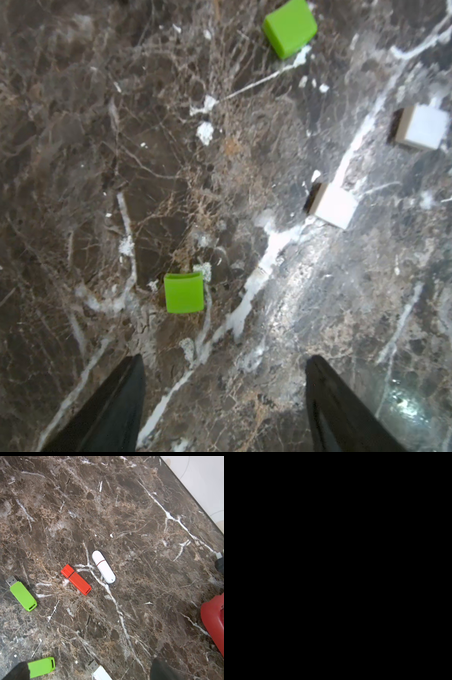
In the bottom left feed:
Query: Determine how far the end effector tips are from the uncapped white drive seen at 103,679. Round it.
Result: 15 centimetres
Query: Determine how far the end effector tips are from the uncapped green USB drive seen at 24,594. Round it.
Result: 16 centimetres
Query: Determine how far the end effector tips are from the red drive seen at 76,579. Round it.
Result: 16 centimetres
